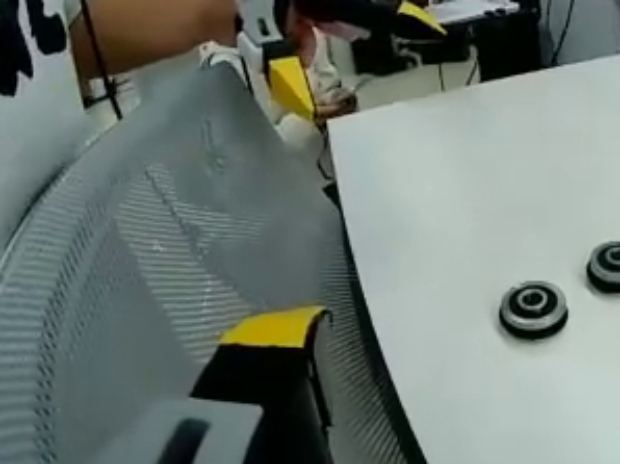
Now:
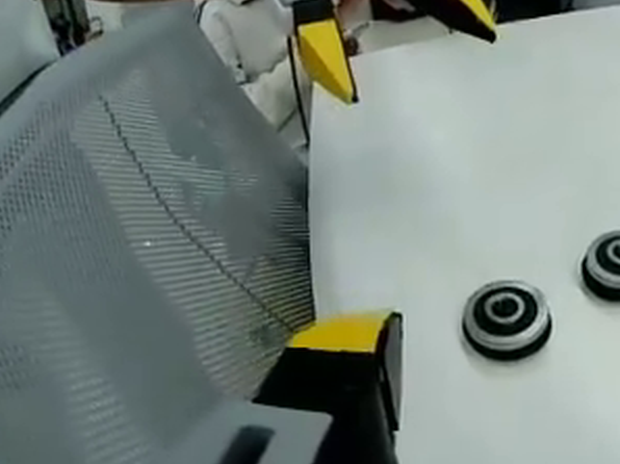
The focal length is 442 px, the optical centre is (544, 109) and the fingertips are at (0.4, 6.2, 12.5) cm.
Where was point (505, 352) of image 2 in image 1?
[534, 331]
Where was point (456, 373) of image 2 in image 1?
[496, 352]
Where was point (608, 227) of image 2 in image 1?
[605, 239]
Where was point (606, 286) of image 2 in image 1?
[606, 281]
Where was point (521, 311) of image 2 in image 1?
[544, 301]
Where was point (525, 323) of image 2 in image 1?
[548, 310]
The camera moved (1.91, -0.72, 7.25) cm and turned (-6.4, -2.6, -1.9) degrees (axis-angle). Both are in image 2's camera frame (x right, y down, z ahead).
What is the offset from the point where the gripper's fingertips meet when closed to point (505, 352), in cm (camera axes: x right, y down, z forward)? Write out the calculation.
Match in image 1: (534, 331)
Lens distortion: significant, but it mostly cancels in the depth
Corrected for the turn = (534, 331) rotated by (6.4, 2.6, 1.9) degrees = (548, 272)
Disparity in y = 272 - 352 = -80 px
Pixels from centre = 272 - 109 = 163 px
Depth = (focal length × move down - pixels from centre × move ahead) / disparity = (442 × (-0.72) - 163 × 7.25) / (-80) = (-318.24 - 1181.75) / (-80) = -1499.99 / (-80) = 18.7 cm
Right of the camera ≈ -1.9 cm
Down from the camera ≈ 11.5 cm
From the fingertips = (right, down, depth) - fingertips = (-1.9, 11.5, 18.7) - (0.4, 6.2, 12.5) = (-2.3, 5.3, 6.2) cm
Between the fingers? no
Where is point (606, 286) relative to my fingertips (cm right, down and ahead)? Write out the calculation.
Match in image 1: (606, 281)
Lens distortion: small
Corrected for the turn = (606, 281) rotated by (6.4, 2.6, 1.9) degrees = (619, 229)
Disparity in y = 229 - 286 = -57 px
Pixels from centre = 229 - 109 = 120 px
Depth = (focal length × move down - pixels from centre × move ahead) / disparity = (442 × (-0.72) - 120 × 7.25) / (-57) = (-318.24 - 870) / (-57) = -1188.24 / (-57) = 20.8 cm
Right of the camera ≈ 3.1 cm
Down from the camera ≈ 8.9 cm
From the fingertips = (right, down, depth) - fingertips = (3.1, 8.9, 20.8) - (0.4, 6.2, 12.5) = (2.7, 2.7, 8.3) cm
Between the fingers? no
